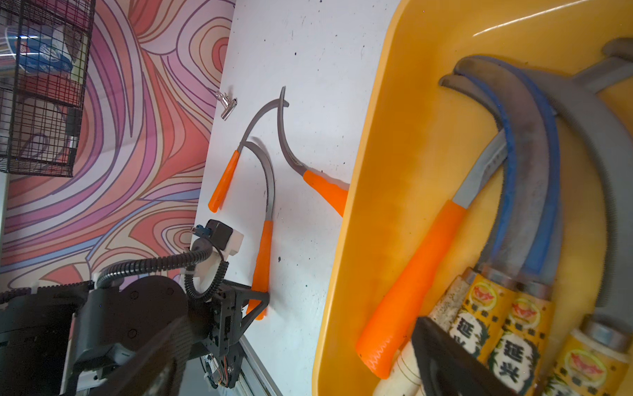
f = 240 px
Would you say point 327,21 sits under 700 millimetres away from the camera?
yes

Would you say point 417,89 sits under 500 millimetres away from the camera?
yes

Would you say point 243,172 sits under 200 millimetres away from the camera?
no

Would you say point 80,348 sits under 300 millimetres away from the camera?
yes

Would you say point 291,297 sits under 100 millimetres away from the camera?
no

Would you say point 399,85 sits under 400 millimetres away from the camera?
yes

what's the real distance point 417,89 to point 80,348
Give it in millimetres.
325 millimetres

depth of point 425,60
Give it in millimetres.
206 millimetres

